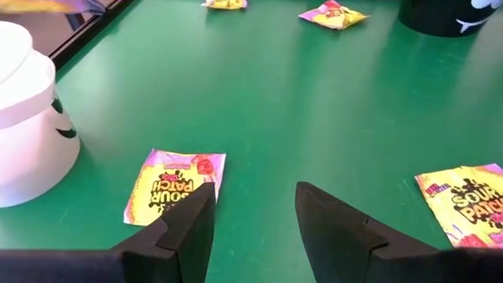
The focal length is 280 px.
The correct sideways move for the gripper to avoid the white bucket at <20, 140> is to the right.
Increasing the gripper's distance from the yellow candy packet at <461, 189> requires a lateral move to the left.
In this shot, the vertical image direction of the yellow candy packet with respect to the white bucket at <20, 140> is down.
